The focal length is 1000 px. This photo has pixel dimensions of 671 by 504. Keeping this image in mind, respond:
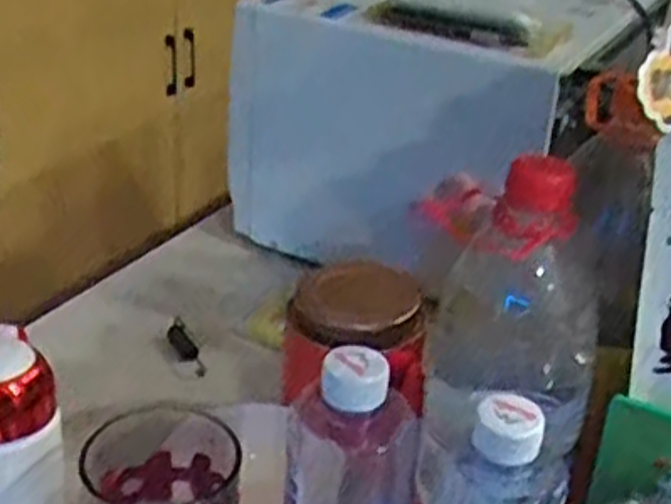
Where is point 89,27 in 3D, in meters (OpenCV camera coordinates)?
(-0.506, -0.463, 2.091)

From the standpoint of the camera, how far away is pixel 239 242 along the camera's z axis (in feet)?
3.45

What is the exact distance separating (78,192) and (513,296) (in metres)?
1.85

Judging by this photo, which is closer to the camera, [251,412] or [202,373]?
[251,412]

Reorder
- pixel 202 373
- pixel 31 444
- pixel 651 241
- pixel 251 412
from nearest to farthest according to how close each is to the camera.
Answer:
pixel 651 241
pixel 31 444
pixel 251 412
pixel 202 373

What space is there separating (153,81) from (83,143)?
0.21 metres

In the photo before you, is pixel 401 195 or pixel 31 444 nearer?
pixel 31 444

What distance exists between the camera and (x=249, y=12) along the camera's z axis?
934mm

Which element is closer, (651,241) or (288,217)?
(651,241)

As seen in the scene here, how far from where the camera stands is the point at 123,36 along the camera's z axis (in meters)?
2.14

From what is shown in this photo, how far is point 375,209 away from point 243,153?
0.15 m

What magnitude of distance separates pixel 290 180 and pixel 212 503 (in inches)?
18.30

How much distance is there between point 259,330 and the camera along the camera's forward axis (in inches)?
36.12

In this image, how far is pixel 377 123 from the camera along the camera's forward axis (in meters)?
0.90

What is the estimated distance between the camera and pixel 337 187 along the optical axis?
97.4 centimetres

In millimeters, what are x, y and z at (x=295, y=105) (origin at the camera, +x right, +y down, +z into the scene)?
(-38, -138, 940)

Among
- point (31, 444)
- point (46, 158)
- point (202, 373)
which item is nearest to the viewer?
point (31, 444)

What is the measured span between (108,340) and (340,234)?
0.25m

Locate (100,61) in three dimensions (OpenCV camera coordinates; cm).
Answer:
(-49.6, -40.3, 213.8)

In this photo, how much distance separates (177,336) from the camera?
34.70 inches

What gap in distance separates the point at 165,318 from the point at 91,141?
4.502 feet

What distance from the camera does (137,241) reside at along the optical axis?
2317 mm

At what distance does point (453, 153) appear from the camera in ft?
2.86
